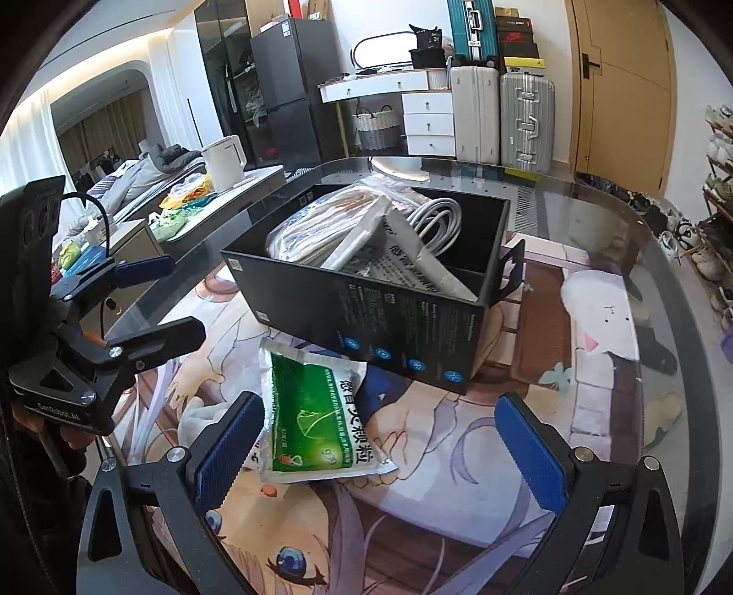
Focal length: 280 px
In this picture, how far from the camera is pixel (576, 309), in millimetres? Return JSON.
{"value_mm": 190}
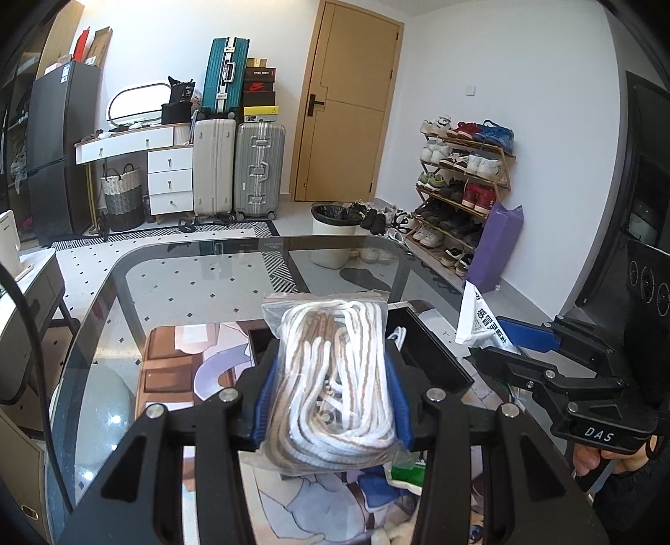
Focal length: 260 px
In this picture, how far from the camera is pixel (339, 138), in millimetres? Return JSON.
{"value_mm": 2198}
